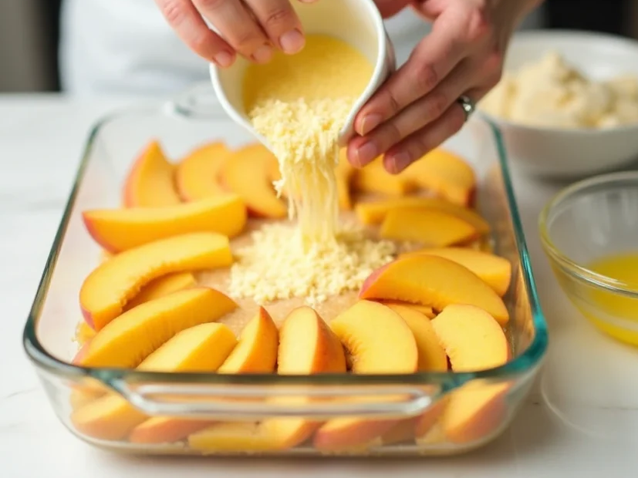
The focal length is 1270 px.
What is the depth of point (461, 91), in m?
0.66
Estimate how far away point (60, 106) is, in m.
0.92
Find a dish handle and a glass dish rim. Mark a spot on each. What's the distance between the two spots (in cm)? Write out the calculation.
Dish handle: at (277, 401), depth ≈ 52.9 cm
Glass dish rim: at (212, 377), depth ≈ 52.3 cm
Difference across the image ≈ 2.9 cm
Depth difference = 52.9 − 52.3 = 0.6 cm
Straight-line distance = √(difference across the image² + depth difference²) = √(2.9² + 0.6²) = 3.0 cm
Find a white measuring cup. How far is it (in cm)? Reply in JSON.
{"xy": [327, 20], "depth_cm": 65.3}
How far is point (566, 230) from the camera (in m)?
0.70
